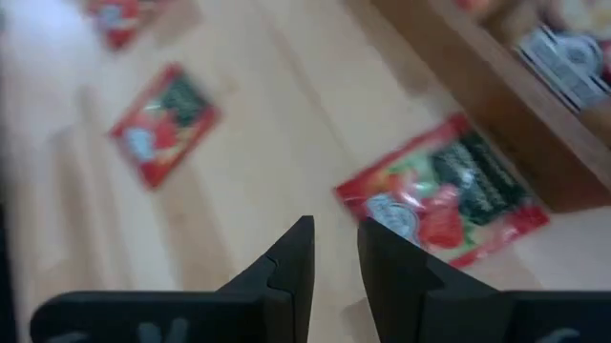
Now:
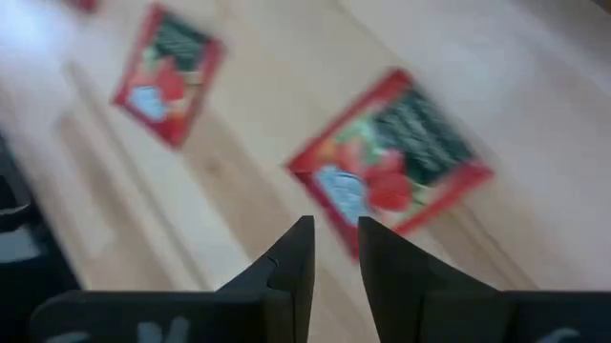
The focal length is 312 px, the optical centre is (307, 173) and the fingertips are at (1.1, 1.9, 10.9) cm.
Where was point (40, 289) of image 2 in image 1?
out of view
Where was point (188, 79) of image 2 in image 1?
[181, 133]
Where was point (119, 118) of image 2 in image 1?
[109, 150]
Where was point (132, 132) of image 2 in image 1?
[116, 165]
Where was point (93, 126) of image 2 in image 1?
[84, 149]
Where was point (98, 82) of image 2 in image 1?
[102, 114]
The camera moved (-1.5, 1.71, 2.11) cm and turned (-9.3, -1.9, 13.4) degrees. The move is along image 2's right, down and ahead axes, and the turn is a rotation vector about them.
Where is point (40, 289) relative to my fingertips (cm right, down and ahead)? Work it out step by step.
Same point in image 1: out of view, so can't triangulate
Depth ~ 24.1 cm
Right of the camera ~ -20.9 cm
Down from the camera ~ 9.1 cm
From the fingertips = (right, down, depth) - fingertips = (-20.9, 9.1, 24.1) - (1.1, 1.9, 10.9) = (-22.0, 7.2, 13.2) cm
Between the fingers? no
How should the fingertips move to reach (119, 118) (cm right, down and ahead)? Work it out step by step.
Same point in image 1: (109, 150)
Lens distortion: small
Corrected for the turn = (109, 150) rotated by (9.3, 1.9, -13.4) degrees = (115, 145)
Disparity in y = 145 - 118 = 27 px
Pixels from centre = 145 - 173 = -28 px
Depth = (focal length * move down - pixels from centre * move ahead) / disparity = (312 * 1.71 - (-28) * 2.11) / 27 = (533.52 - (-59.08)) / 27 = 592.6 / 27 = 21.9 cm
Right of the camera = (x - centre x) * depth / focal length = (119 - 307) * 21.9 / 312 = -13.2 cm
Down from the camera = (y - centre y) * depth / focal length = (118 - 173) * 21.9 / 312 = -3.9 cm
From the fingertips = (right, down, depth) - fingertips = (-13.2, -3.9, 21.9) - (1.1, 1.9, 10.9) = (-14.3, -5.8, 11.0) cm
Between the fingers? no
